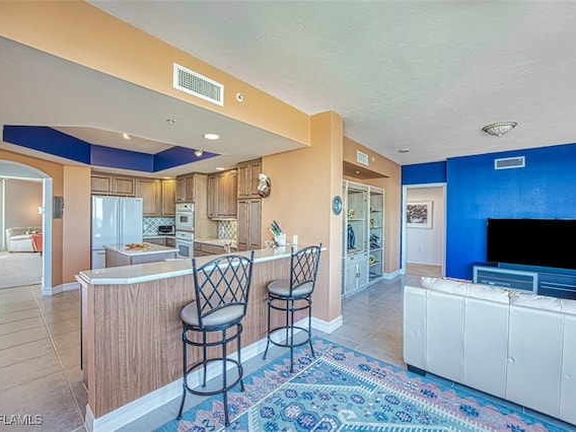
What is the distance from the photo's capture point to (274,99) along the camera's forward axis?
2.82 metres

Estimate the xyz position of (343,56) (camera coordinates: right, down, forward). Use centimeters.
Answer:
(44, -127, 205)

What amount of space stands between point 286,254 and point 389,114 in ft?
6.98

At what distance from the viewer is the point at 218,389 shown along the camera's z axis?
85.0 inches

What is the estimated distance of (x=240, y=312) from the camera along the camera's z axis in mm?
1945

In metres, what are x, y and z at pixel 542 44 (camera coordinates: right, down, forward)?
(1.84, -1.25, 1.82)

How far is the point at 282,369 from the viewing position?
2431 millimetres

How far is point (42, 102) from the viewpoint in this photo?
2.17 m

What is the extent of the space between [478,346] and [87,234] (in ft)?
20.7

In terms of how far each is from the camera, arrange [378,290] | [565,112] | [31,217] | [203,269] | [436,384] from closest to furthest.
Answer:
1. [203,269]
2. [436,384]
3. [565,112]
4. [378,290]
5. [31,217]

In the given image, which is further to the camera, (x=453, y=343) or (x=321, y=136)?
(x=321, y=136)

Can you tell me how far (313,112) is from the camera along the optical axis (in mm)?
3185

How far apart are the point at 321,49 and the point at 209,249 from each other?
13.9 feet

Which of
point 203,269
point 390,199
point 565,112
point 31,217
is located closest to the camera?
point 203,269

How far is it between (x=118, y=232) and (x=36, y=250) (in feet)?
20.2

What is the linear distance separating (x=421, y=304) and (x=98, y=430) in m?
2.52

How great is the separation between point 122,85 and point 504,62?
115 inches

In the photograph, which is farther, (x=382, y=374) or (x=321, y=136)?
(x=321, y=136)

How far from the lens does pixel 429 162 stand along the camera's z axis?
589 cm

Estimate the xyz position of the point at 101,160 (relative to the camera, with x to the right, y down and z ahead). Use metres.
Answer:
(-3.53, -1.05, 5.09)

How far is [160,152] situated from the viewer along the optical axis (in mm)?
5635

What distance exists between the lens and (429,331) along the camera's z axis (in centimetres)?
219

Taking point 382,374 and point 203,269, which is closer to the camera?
point 203,269
